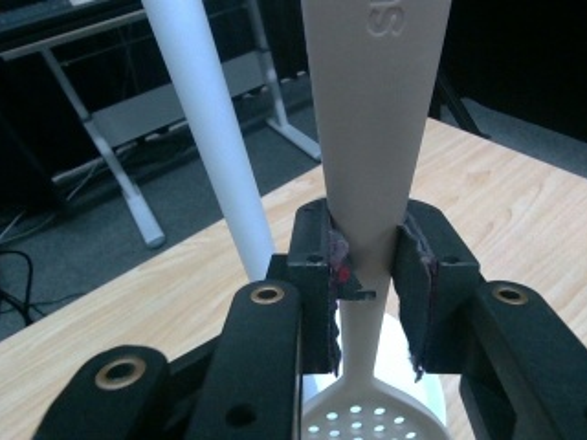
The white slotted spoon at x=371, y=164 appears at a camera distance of 3.1 in.
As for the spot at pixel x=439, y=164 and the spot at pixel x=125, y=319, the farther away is the spot at pixel x=439, y=164.
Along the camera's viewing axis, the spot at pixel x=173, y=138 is 82.3 in out.
